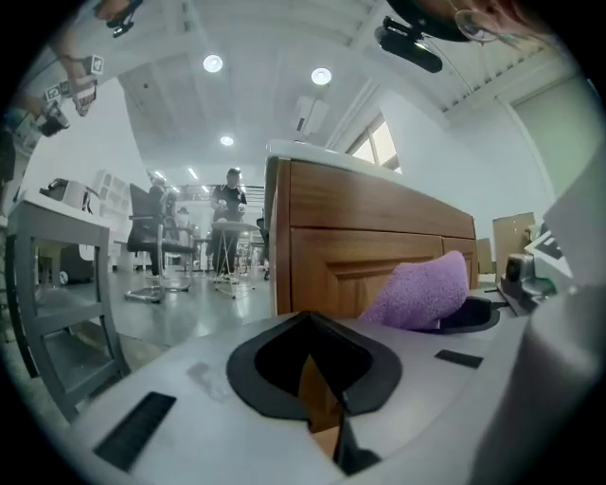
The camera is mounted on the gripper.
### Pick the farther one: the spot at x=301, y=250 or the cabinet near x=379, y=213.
The cabinet near x=379, y=213

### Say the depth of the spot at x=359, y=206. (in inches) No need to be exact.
6 inches

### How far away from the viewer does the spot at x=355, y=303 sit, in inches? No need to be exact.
6 inches

